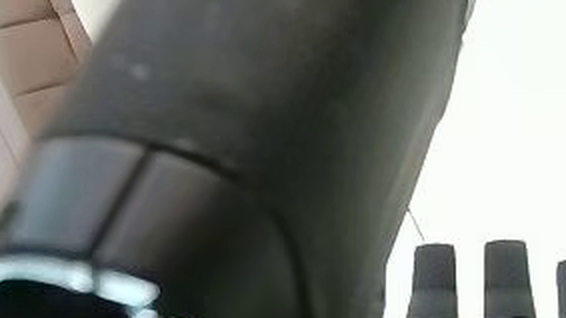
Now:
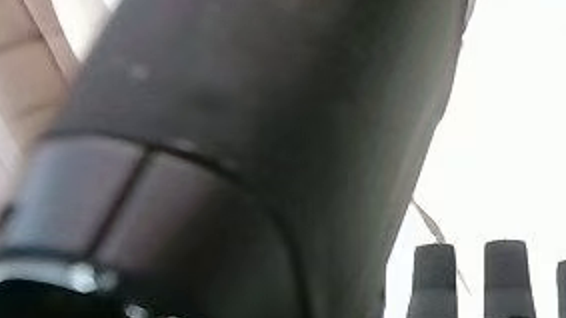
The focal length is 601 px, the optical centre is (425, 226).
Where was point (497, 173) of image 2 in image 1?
[452, 114]
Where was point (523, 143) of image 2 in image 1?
[478, 84]
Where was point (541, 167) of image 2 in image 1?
[494, 110]
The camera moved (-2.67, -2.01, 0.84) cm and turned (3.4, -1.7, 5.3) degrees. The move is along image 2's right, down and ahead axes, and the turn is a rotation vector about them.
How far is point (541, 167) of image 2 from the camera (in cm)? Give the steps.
Same point in image 1: (494, 110)
Lens distortion: small
With the camera's turn undone = (494, 110) rotated by (-3.4, 1.7, -5.3) degrees = (502, 140)
Disparity in x = 502 − 541 = -39 px
Pixels from centre = 502 − 425 = 77 px
Depth = (focal length × move right − pixels from centre × move ahead) / disparity = (601 × (-2.67) − 77 × 0.84) / (-39) = (-1604.67 − 64.68) / (-39) = -1669.35 / (-39) = 42.8 cm
